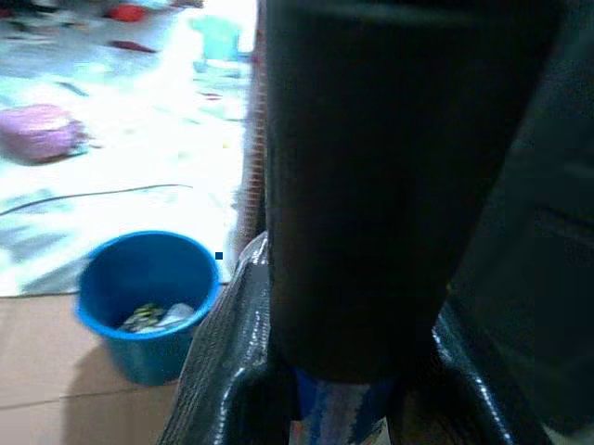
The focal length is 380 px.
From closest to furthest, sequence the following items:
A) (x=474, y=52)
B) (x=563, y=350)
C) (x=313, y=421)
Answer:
(x=474, y=52) < (x=313, y=421) < (x=563, y=350)

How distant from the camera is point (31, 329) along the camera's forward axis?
879 millimetres

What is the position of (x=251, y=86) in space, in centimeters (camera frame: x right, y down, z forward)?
(-10.0, -29.4, 84.7)

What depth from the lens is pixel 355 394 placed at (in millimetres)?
61

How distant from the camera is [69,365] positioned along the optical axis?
0.841 metres

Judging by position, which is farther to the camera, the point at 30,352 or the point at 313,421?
the point at 30,352

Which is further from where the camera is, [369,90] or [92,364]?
[92,364]

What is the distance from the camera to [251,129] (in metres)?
0.864

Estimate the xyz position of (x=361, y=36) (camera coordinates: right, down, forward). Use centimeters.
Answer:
(0.8, -2.2, 4.5)

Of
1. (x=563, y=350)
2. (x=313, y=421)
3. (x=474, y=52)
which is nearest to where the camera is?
(x=474, y=52)

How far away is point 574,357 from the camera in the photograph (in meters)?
0.802

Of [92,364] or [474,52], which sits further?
[92,364]

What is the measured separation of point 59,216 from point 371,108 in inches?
52.27

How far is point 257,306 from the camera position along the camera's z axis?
0.209 feet

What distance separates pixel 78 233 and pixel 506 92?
4.142ft

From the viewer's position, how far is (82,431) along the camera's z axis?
0.766m

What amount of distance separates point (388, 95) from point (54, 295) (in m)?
1.116

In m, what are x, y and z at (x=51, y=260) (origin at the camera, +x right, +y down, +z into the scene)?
(-0.664, 0.118, 1.023)

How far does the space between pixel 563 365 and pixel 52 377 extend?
111.0 cm

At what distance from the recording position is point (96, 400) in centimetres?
80.6

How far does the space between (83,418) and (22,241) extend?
549mm

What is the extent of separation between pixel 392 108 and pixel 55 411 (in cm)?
98.4

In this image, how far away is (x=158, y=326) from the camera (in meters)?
0.898
